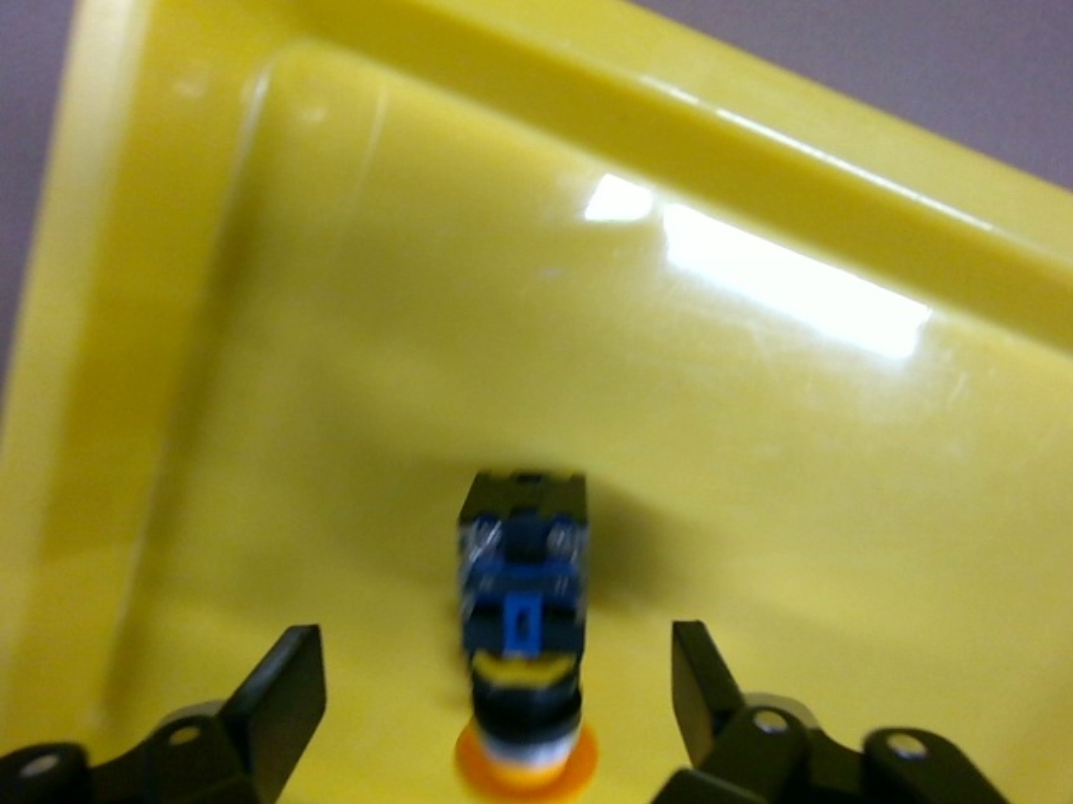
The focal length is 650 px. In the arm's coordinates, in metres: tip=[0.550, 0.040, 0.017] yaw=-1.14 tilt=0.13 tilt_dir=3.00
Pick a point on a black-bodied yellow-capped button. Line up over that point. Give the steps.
Black-bodied yellow-capped button: pixel (523, 645)
Spot straight below the gripper: (497, 640)
Offset right in the image ≈ 0.008 m
Offset up in the image ≈ 0.008 m
Image right, in the arm's axes = (cos(yaw), sin(yaw)) = (cos(-1.14), sin(-1.14)) = (0.418, -0.909)
Image up, in the arm's axes = (-sin(yaw), cos(yaw)) = (0.909, 0.418)
Move = offset right × image right + offset up × image up = 0.008 × (0.418, -0.909) + 0.008 × (0.909, 0.418) = (0.011, -0.004) m
Target = tip + move = (0.550, 0.040) + (0.011, -0.004) = (0.561, 0.036) m
Distance to move = √(0.011² + (-0.004)²) = 0.012 m
Already lined up (within 0.02 m)? 0.012 < 0.02, so yes
